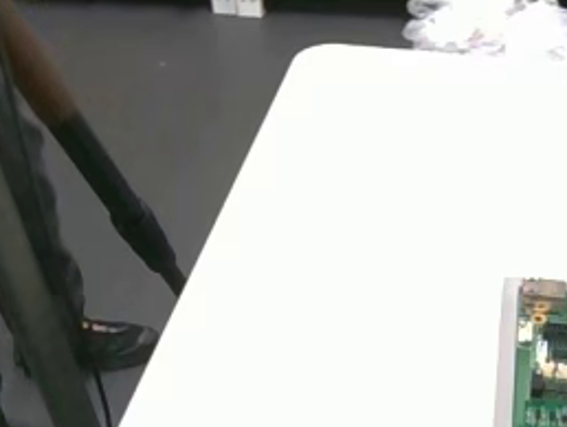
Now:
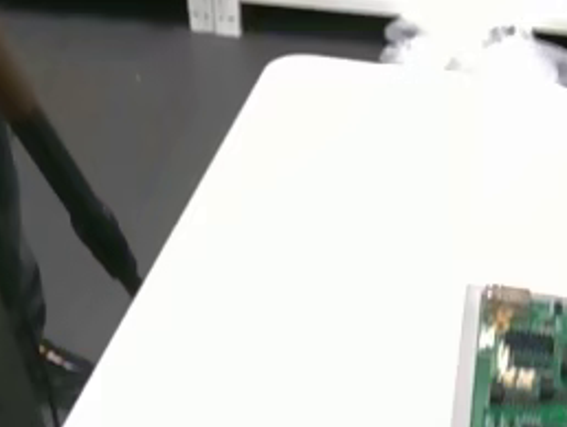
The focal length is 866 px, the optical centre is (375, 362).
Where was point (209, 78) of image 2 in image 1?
[234, 61]
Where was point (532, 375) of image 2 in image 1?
out of view
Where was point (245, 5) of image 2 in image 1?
out of view
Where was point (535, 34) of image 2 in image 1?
[559, 0]
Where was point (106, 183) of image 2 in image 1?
[138, 172]
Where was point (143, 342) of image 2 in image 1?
[191, 340]
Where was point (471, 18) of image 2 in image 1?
out of view
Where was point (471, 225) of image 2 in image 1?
[504, 210]
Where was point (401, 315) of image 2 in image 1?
[438, 304]
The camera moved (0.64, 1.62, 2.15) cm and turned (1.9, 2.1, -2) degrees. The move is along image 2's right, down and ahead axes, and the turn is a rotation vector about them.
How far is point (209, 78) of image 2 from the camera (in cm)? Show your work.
Match in image 1: (234, 61)
Lens distortion: small
With the camera's turn undone = (234, 61) rotated by (-1.9, -2.1, 2) degrees = (213, 86)
Shift in y = 86 - 78 = 8 px, too small to triangulate
Estimated depth: about 252.2 cm
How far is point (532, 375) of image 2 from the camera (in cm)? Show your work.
Match in image 1: out of view, so can't triangulate
Estimated depth: about 48.1 cm
